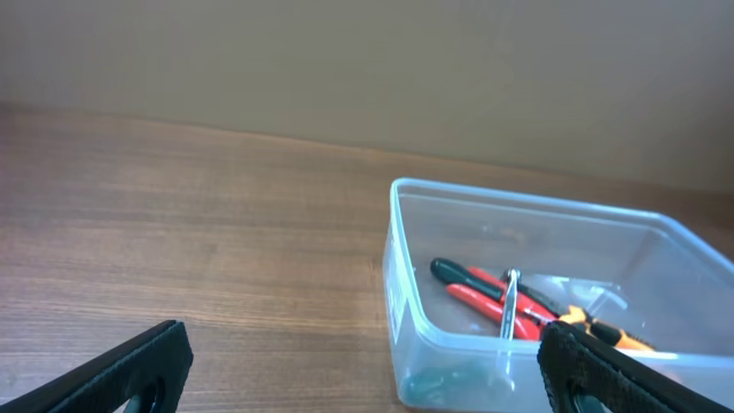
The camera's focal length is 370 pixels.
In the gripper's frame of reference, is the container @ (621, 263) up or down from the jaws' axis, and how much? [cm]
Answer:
16.9 cm down
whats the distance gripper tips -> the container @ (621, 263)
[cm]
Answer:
43.5 cm
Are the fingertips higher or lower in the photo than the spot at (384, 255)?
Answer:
lower
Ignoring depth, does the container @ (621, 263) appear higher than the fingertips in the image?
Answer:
yes
